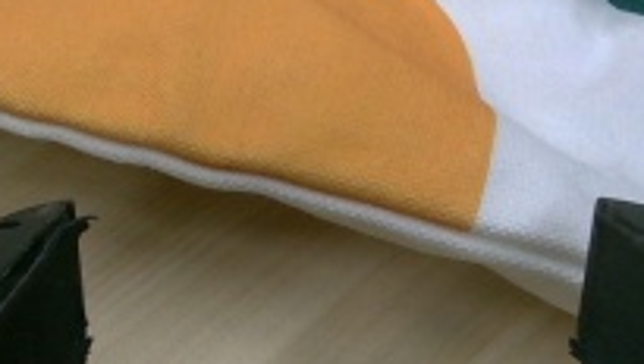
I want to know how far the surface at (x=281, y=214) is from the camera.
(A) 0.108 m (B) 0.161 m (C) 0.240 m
(B) 0.161 m
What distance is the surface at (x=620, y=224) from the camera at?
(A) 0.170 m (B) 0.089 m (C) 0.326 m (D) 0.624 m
(B) 0.089 m
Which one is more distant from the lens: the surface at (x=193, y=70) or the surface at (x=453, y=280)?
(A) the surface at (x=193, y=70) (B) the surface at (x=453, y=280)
(B) the surface at (x=453, y=280)
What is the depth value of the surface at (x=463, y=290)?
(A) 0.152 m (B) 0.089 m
(A) 0.152 m
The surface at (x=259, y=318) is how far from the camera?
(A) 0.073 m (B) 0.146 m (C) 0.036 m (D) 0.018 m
(B) 0.146 m
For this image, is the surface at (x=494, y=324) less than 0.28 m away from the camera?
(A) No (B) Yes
(B) Yes
